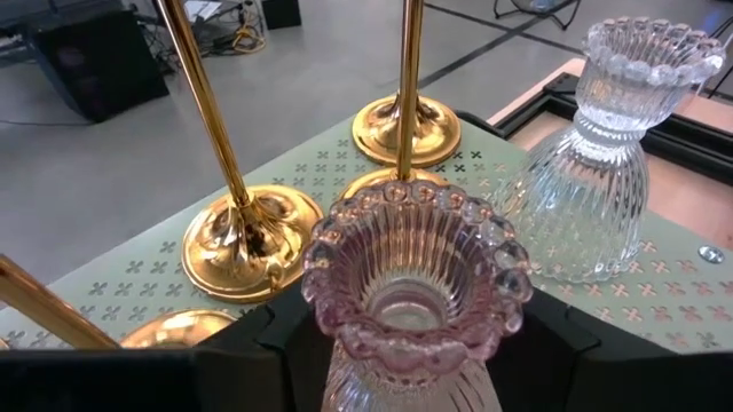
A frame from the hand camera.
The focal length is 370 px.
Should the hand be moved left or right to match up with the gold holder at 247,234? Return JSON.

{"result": "left"}

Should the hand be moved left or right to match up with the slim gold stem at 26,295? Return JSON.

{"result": "left"}

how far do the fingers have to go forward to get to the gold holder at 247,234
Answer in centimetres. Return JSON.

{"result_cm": 5.2}

